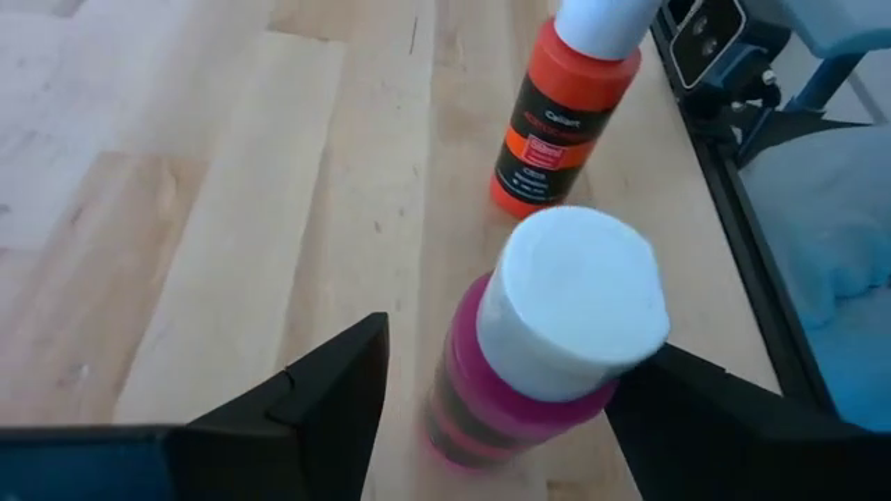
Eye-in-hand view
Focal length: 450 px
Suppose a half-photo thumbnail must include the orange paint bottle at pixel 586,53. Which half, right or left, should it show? right
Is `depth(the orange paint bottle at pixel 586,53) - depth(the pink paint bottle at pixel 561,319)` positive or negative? positive
